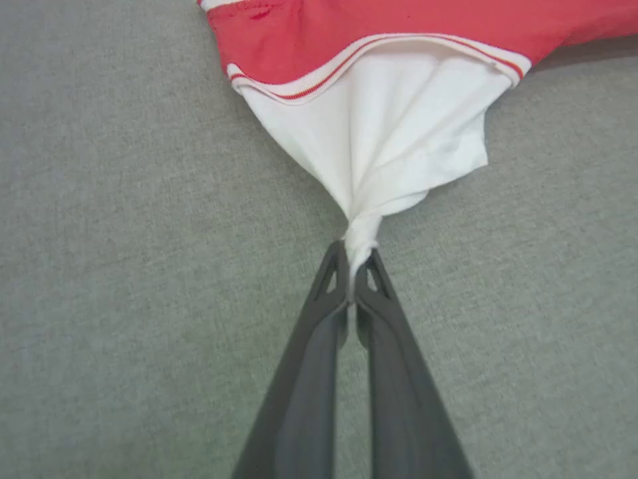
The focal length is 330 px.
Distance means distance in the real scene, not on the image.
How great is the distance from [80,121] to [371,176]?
0.525 feet

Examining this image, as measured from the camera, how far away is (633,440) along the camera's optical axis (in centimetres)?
12.4

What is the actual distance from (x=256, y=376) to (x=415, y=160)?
111 millimetres

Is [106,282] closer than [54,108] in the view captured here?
Yes

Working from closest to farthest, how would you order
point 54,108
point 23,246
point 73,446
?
point 73,446, point 23,246, point 54,108

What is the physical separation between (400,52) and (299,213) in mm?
99

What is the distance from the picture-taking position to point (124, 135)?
0.556ft

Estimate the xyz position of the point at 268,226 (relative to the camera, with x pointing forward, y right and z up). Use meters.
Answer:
(0.151, -0.023, 0.006)

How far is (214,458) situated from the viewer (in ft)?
0.41

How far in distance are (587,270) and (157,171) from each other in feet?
0.69

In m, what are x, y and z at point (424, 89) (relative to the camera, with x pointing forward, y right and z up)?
(0.151, 0.051, 0.073)

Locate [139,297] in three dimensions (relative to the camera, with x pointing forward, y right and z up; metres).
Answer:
(0.144, -0.077, -0.025)

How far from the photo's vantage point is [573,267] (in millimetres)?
141

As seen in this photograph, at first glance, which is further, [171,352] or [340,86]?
[340,86]

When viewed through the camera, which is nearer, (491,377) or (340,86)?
(491,377)

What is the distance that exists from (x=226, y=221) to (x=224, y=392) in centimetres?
7.2

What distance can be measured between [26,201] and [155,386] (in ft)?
0.37

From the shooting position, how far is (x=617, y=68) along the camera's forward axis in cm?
17.7

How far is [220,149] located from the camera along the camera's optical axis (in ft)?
0.54

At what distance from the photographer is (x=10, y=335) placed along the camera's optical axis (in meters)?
0.14

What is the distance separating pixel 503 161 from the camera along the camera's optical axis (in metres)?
0.16

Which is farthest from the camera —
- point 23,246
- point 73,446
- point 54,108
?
point 54,108

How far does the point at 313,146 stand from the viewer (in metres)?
0.15
